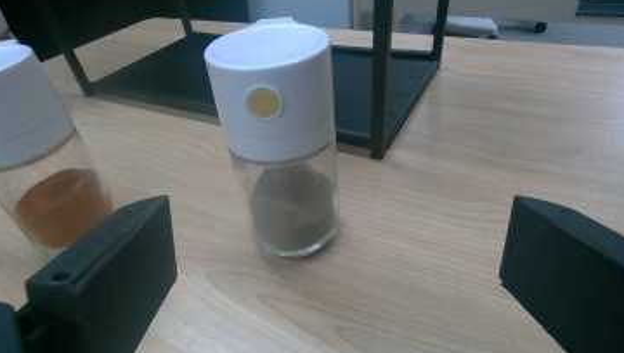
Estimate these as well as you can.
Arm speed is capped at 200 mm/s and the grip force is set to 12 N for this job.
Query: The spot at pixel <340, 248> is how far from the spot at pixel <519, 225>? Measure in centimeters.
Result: 16.8
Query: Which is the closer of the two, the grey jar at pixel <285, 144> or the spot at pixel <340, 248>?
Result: grey jar at pixel <285, 144>
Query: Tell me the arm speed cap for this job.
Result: The arm speed is capped at 200 mm/s.
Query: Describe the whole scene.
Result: Two clear containers with white lids stand on a light wood-grain table, one holding grey powder and the other reddish-brown powder. A black-framed rack stands behind them, and two dark gripper fingers reach in from the lower corners.
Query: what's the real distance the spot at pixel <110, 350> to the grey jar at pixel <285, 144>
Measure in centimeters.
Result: 12.8
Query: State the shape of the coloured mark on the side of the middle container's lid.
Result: round
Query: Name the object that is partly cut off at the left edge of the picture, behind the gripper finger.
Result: a clear jar with a white lid
